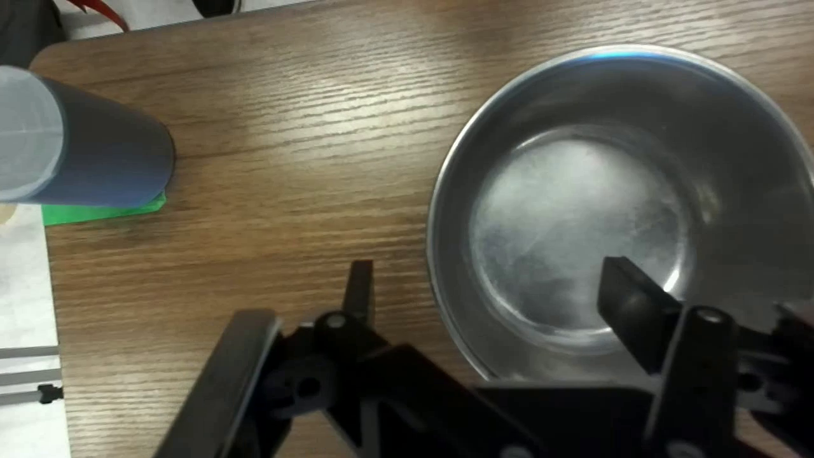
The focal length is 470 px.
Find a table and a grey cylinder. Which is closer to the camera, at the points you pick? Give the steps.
Table: at (286, 96), depth ≈ 20.6 cm
Grey cylinder: at (96, 145), depth ≈ 16.3 cm
Comparison: 16.3 < 20.6
Answer: grey cylinder
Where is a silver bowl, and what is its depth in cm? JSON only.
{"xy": [581, 222], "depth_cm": 19.2}
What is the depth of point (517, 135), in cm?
18.8
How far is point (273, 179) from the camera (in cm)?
20.7
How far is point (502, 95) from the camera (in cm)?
15.5
